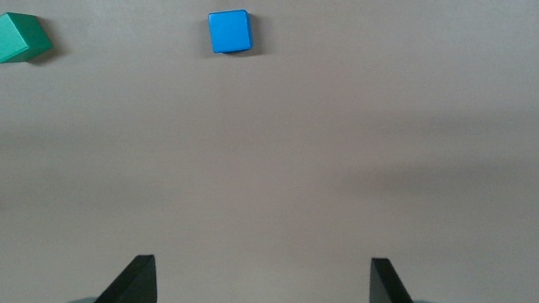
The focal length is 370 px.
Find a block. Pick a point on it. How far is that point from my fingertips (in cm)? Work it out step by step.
Where the fingertips would meet: pixel (267, 266), depth: about 16.4 cm
Block: pixel (17, 38), depth: about 46.3 cm
Ahead = object depth - fingertip depth = 46.3 - 16.4 = 29.9 cm
Right of the fingertips: about -34.0 cm
Down from the fingertips: about -18.2 cm
Distance = sqrt(ahead^2 + right^2 + down^2) = sqrt(29.9^2 + (-34.0)^2 + (-18.2)^2) = 48.8 cm
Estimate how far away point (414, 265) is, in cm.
60.6
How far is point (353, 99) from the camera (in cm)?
53.8
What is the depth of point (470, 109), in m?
0.54
